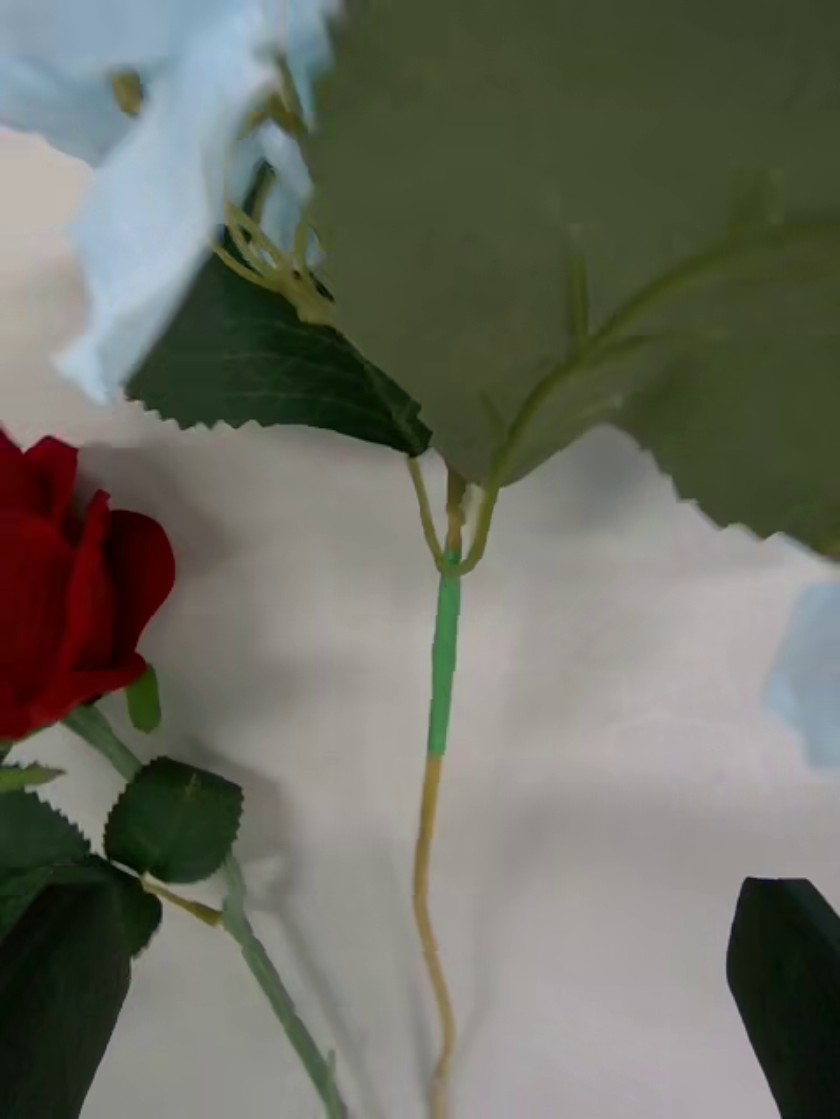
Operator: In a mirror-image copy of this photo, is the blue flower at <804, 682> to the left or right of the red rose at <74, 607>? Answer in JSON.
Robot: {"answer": "left"}
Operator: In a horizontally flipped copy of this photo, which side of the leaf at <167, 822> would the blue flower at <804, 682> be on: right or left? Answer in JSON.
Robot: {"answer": "left"}
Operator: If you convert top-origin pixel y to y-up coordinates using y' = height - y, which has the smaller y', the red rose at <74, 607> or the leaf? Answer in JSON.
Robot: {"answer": "the leaf"}
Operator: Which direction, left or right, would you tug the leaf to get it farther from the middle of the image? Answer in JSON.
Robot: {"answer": "left"}
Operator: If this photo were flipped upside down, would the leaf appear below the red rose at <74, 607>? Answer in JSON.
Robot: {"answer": "no"}
